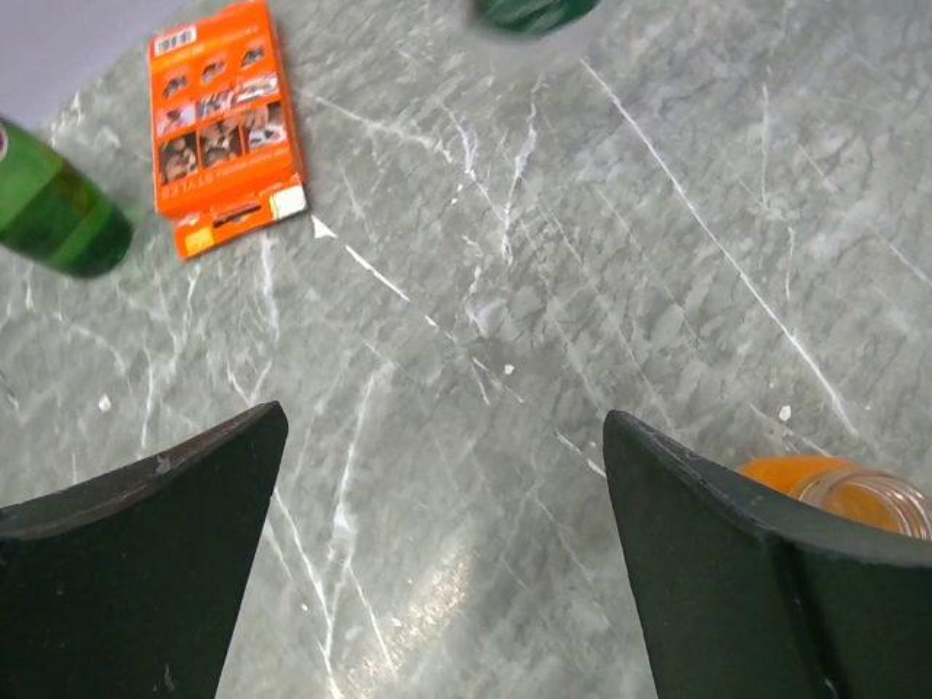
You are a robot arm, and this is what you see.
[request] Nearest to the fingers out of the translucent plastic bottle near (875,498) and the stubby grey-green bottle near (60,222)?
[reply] translucent plastic bottle
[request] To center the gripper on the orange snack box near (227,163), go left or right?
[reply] left
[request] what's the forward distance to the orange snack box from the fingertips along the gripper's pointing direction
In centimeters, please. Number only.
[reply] 25.8
